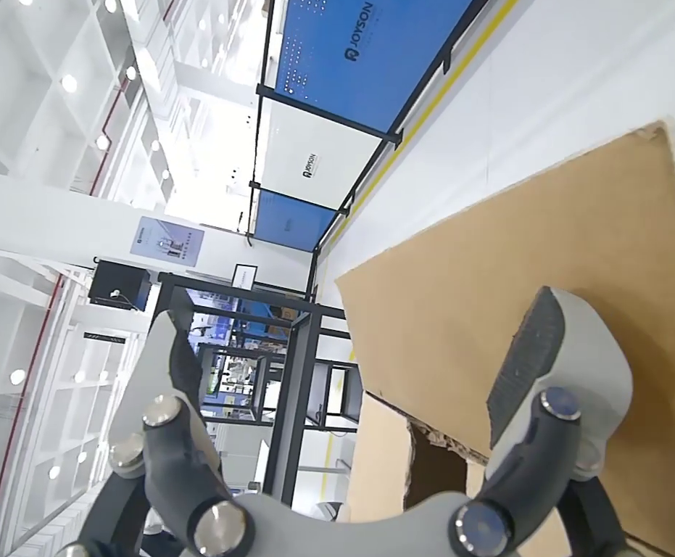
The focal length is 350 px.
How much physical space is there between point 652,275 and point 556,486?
0.059 m

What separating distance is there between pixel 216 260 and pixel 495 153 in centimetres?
289.1

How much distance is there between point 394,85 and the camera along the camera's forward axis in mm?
2561

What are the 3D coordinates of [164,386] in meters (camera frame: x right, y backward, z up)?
(-0.043, -0.091, -0.028)

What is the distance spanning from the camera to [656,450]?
8.0 cm

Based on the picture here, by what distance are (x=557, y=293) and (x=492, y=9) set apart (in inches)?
99.74

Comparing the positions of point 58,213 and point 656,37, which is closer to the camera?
point 656,37

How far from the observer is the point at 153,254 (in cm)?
360.2

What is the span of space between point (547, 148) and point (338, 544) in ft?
5.094

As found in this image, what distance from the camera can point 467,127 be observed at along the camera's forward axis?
191.9cm

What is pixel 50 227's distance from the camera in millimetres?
3499

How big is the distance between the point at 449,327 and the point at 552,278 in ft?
0.208

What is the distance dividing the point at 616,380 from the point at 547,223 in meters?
0.051

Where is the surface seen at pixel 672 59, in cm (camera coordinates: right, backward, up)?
(92.6, -83.1, 60.9)

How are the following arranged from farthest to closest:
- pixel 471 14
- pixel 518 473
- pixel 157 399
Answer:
pixel 471 14 → pixel 157 399 → pixel 518 473

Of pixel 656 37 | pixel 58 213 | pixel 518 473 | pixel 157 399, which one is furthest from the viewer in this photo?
pixel 58 213

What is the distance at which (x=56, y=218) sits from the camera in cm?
352.0

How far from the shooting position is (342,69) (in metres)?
2.503

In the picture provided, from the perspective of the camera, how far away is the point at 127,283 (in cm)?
353.9

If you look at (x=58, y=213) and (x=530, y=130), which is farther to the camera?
(x=58, y=213)

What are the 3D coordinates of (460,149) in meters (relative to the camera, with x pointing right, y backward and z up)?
(0.690, -1.939, 0.713)

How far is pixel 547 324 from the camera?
84mm
